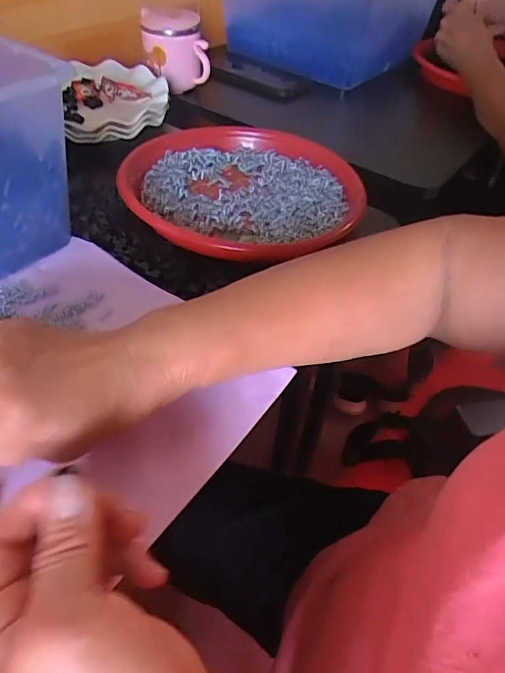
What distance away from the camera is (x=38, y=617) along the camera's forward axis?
0.536ft

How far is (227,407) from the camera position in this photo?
1.039 ft

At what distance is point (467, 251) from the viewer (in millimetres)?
307

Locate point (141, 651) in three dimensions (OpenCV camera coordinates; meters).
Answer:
(-0.039, 0.110, 0.168)

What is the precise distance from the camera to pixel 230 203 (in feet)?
1.57

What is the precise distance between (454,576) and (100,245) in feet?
1.20

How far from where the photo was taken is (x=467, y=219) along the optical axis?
334mm

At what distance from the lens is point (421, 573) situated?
0.24 metres

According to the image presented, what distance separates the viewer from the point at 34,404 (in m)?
0.23

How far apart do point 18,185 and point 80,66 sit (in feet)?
1.17

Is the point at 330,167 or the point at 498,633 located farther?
the point at 330,167

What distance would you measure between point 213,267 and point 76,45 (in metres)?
0.52

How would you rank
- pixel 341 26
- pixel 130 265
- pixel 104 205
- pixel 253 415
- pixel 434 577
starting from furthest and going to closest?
pixel 341 26, pixel 104 205, pixel 130 265, pixel 253 415, pixel 434 577

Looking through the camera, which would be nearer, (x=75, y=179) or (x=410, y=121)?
(x=75, y=179)

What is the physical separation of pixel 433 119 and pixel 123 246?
1.910ft

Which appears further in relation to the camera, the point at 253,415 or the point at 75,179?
the point at 75,179

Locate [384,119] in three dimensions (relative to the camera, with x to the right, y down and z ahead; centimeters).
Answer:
(20.2, -33.3, 74.2)

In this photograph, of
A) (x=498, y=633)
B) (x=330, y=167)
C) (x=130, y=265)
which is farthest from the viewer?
(x=330, y=167)

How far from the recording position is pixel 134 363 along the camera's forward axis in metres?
0.26

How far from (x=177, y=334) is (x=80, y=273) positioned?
163mm

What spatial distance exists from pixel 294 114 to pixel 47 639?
2.425 feet

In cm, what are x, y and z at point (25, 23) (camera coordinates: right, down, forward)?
(-32.0, -44.2, 68.2)

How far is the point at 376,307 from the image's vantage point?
316 millimetres
